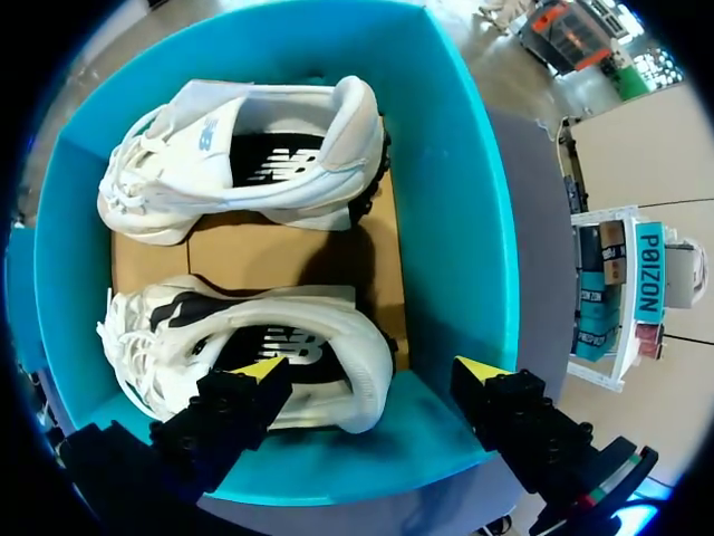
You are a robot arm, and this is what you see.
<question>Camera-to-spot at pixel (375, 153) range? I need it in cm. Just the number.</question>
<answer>11.8</answer>
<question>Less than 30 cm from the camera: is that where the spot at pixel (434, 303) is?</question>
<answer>Yes.</answer>
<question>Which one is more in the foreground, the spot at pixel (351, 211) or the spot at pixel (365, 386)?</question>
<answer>spot at pixel (365, 386)</answer>
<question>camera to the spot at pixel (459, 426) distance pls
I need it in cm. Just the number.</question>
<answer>12.3</answer>
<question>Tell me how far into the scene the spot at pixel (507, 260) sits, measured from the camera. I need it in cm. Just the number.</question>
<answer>8.8</answer>
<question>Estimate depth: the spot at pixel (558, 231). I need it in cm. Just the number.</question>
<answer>27.3</answer>
